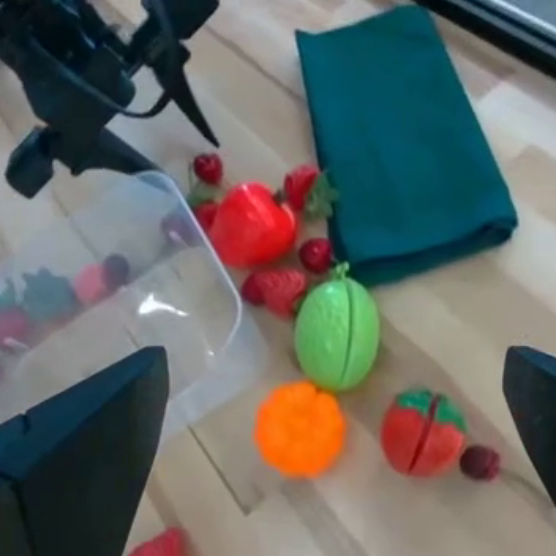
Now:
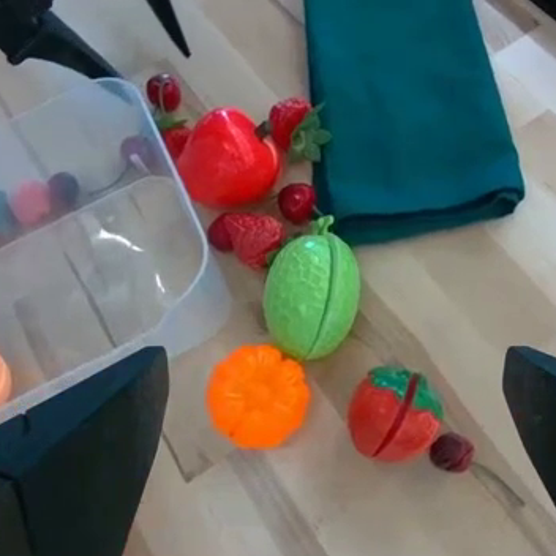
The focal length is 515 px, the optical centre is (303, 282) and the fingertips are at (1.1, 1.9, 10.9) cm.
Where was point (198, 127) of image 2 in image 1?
[223, 201]
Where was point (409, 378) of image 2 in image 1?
[432, 397]
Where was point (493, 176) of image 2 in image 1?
[485, 208]
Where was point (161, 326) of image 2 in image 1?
[207, 377]
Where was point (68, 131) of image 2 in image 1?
[116, 220]
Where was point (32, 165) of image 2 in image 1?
[88, 251]
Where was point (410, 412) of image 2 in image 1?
[433, 427]
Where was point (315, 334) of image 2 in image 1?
[342, 367]
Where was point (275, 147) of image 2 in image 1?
[291, 210]
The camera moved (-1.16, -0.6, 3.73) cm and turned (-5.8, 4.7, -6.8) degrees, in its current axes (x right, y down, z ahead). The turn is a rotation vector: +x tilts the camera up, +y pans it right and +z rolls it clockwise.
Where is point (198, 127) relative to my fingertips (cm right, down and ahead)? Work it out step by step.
Same point in image 1: (223, 201)
Lens distortion: small
Without the rotation = (223, 201) rotated by (5.8, -4.7, 6.8) degrees = (191, 133)
Parallax in x = 191 - 198 = -7 px, too small to triangulate
Depth by eye ≈ 29.8 cm
Right of the camera = (x - centre x) × depth / focal length = (198 - 303) × 29.8 / 515 = -6.1 cm
Down from the camera = (y - centre y) × depth / focal length = (127 - 282) × 29.8 / 515 = -9.0 cm
From the fingertips = (right, down, depth) - fingertips = (-6.1, -9.0, 29.8) - (1.1, 1.9, 10.9) = (-7.2, -10.9, 18.9) cm
Would closing now pinch that exact spot? no
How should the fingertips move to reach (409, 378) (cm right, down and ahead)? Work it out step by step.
Same point in image 1: (432, 397)
Lens distortion: small
Without the rotation = (432, 397) rotated by (5.8, -4.7, 6.8) degrees = (375, 353)
Parallax in x = 375 - 409 = -34 px
Pixels from centre = 375 - 303 = 72 px
Depth = (focal length × move right - pixels from centre × move ahead) / parallax = (515 × (-1.16) - 72 × 3.73) / (-34) = (-597.4 - 268.56) / (-34) = -865.96 / (-34) = 25.5 cm
Right of the camera = (x - centre x) × depth / focal length = (409 - 303) × 25.5 / 515 = 5.2 cm
Down from the camera = (y - centre y) × depth / focal length = (378 - 282) × 25.5 / 515 = 4.8 cm
From the fingertips = (right, down, depth) - fingertips = (5.2, 4.8, 25.5) - (1.1, 1.9, 10.9) = (4.1, 2.9, 14.6) cm
Would closing now pinch that exact spot? no
